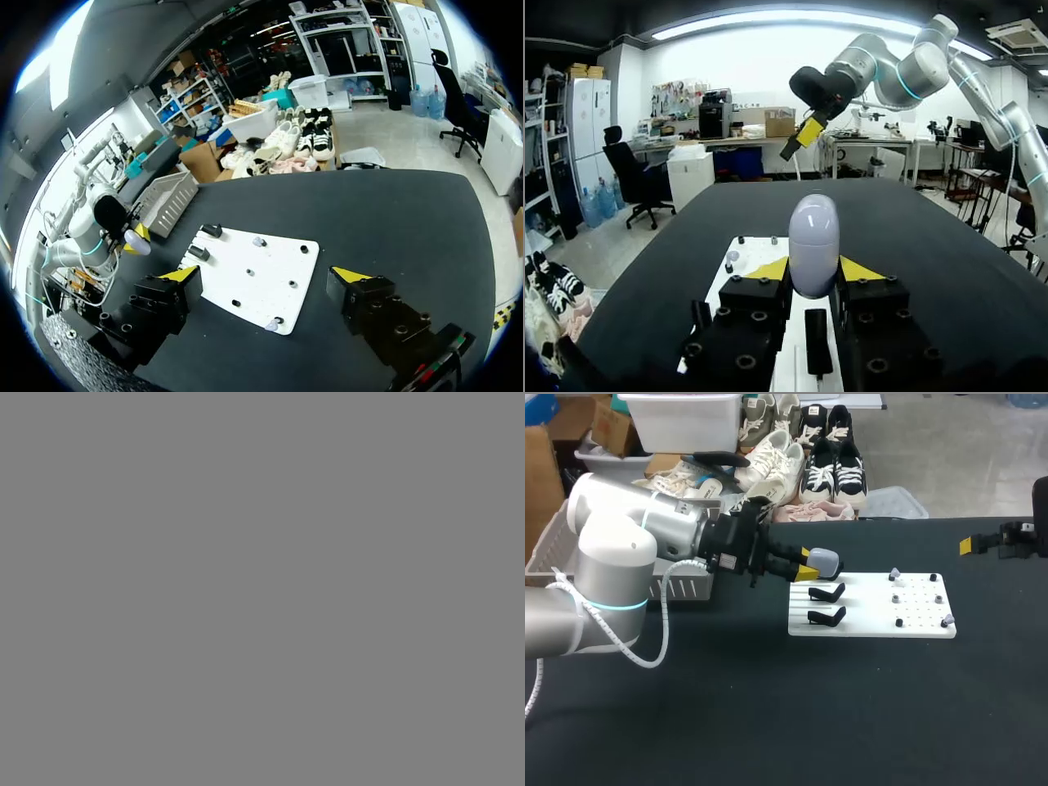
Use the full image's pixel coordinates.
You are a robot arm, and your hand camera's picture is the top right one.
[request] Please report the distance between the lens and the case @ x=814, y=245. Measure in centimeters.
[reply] roughly 9.6 cm
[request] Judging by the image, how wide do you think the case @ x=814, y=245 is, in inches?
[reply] roughly 1.0 in
